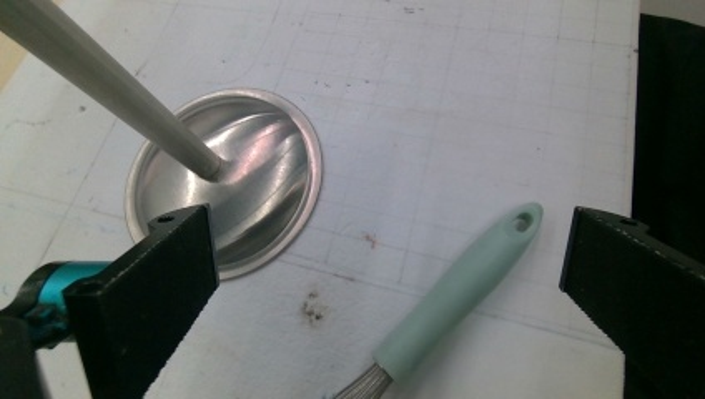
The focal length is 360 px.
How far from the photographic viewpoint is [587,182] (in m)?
0.222

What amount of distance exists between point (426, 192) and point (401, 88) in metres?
0.082

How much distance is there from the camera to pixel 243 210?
0.795 feet

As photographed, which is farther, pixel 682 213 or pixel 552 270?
pixel 682 213

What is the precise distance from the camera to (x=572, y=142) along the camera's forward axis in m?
0.232

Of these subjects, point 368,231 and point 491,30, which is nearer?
point 368,231

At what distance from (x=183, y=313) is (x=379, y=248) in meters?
0.157

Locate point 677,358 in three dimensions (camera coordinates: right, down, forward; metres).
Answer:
(0.056, 0.027, 0.062)

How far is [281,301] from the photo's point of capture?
224mm

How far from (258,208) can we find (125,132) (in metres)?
0.140

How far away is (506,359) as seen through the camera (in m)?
0.195

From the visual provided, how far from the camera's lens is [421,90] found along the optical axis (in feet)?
0.856

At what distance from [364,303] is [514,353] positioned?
8.6 cm

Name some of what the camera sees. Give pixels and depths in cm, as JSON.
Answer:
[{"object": "whisk", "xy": [453, 291], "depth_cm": 19.0}]

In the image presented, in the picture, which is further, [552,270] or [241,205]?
[241,205]

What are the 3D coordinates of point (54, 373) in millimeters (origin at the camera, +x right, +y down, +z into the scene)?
(-190, 111, 228)

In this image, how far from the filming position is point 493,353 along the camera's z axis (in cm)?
19.7

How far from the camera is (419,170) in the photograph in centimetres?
24.0
